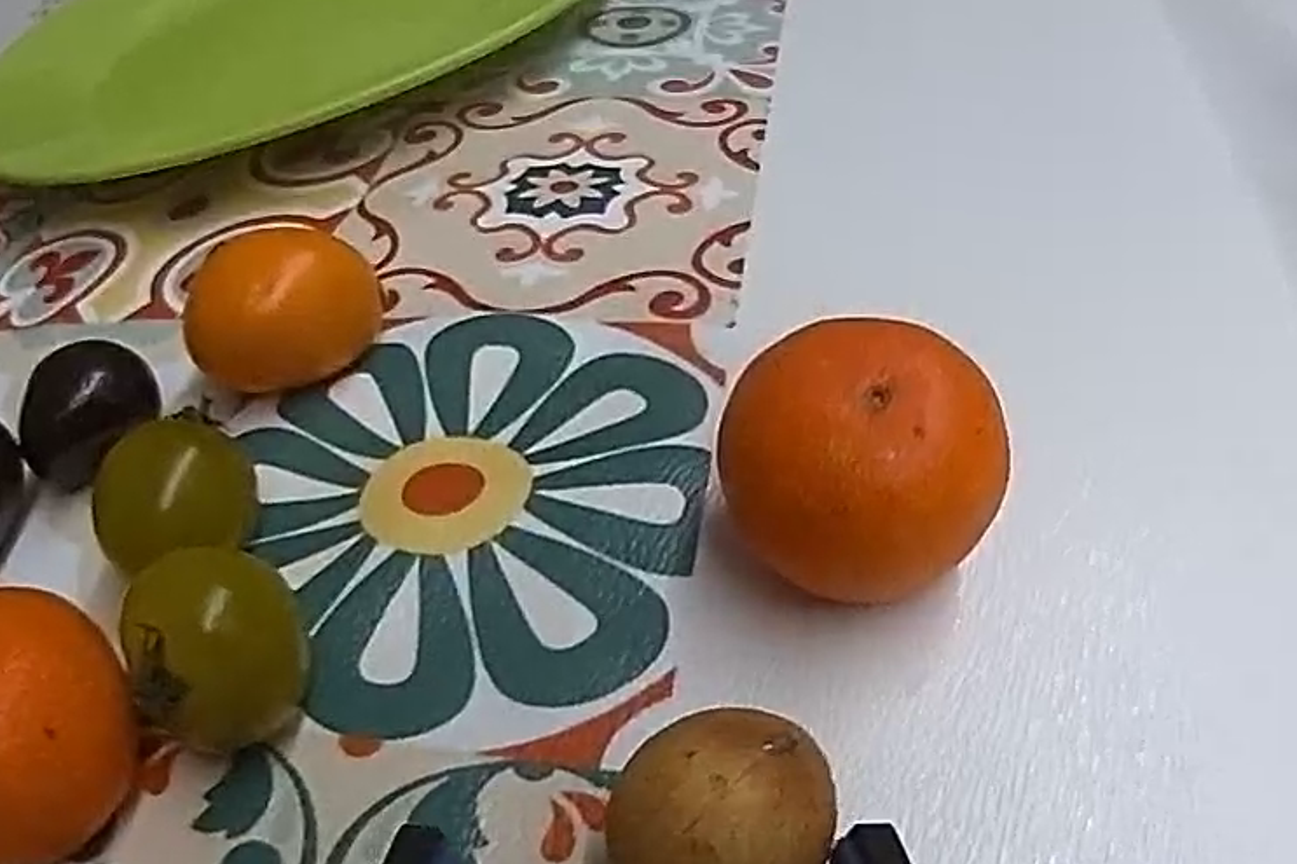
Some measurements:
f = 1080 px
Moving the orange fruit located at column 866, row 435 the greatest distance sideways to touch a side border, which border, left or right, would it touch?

left

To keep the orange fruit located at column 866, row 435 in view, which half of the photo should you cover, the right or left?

left

